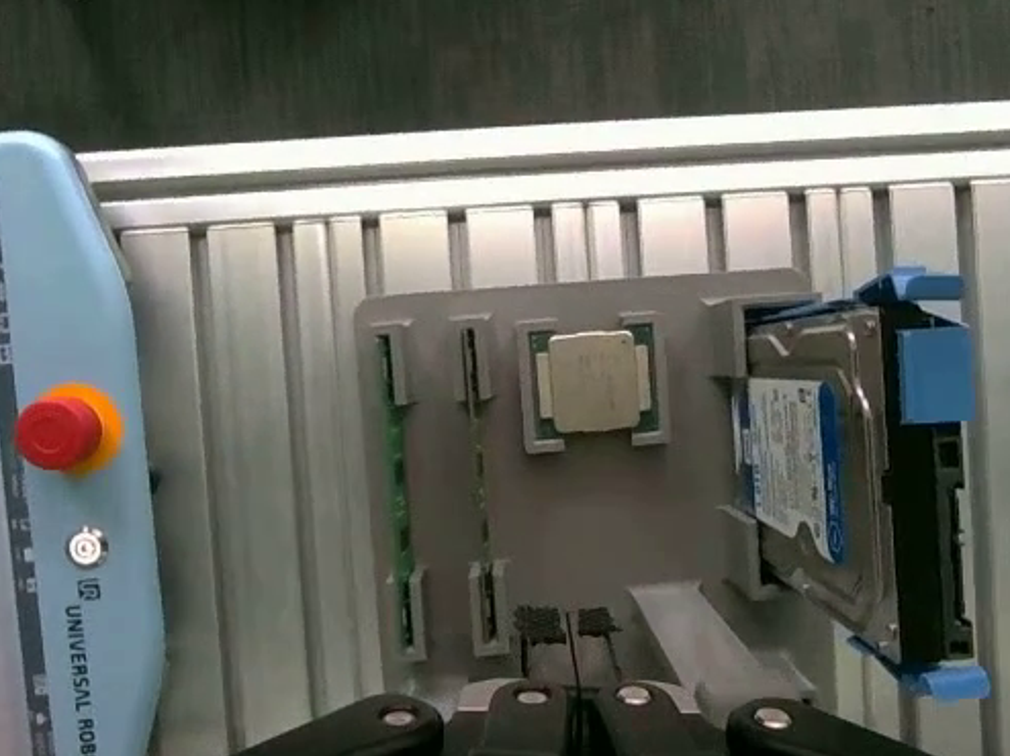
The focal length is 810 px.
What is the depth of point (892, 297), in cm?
22.6
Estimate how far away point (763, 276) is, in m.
0.371
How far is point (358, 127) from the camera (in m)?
1.208
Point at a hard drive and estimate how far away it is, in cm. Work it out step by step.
Position in the image: (849, 452)
Edge pixels: (854, 303), (854, 632)
Size in pixels = 632 - 303 = 329 px
True size: about 10.2 cm
Depth = focal length * true size / size in pixels = 810 * 10.2 / 329 = 25.1 cm
